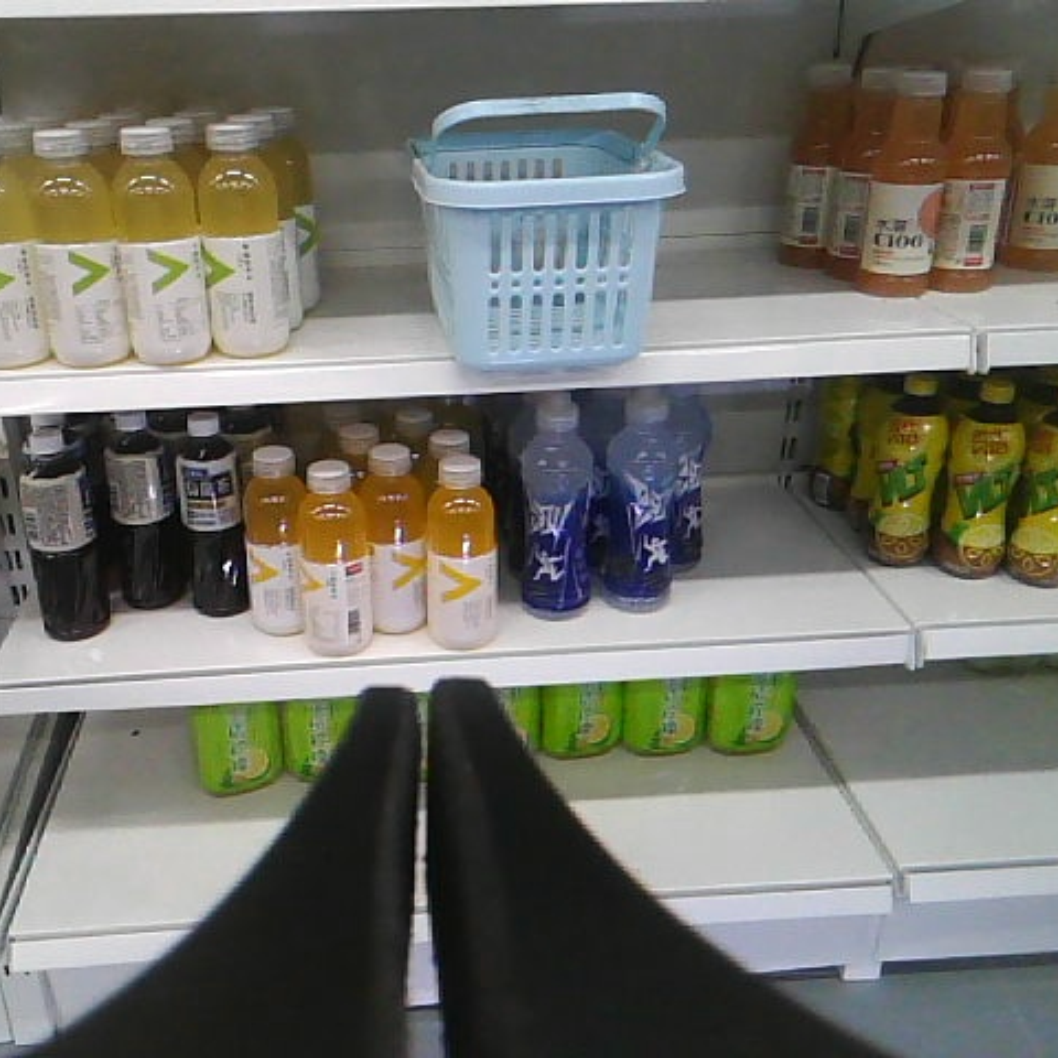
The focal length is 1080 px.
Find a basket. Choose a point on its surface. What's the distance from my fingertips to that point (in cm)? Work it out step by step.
Where the fingertips would meet: at (419, 760), depth ~ 12.0 cm
Basket: at (541, 219), depth ~ 79.9 cm
Ahead = object depth - fingertip depth = 79.9 - 12.0 = 67.9 cm
Right of the fingertips ~ 9.1 cm
Down from the fingertips ~ -23.0 cm
Distance = sqrt(ahead**2 + right**2 + down**2) = sqrt(67.9**2 + 9.1**2 + (-23.0)**2) = 72.3 cm
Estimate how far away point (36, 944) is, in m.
1.07
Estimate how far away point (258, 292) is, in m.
0.89
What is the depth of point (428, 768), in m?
0.10
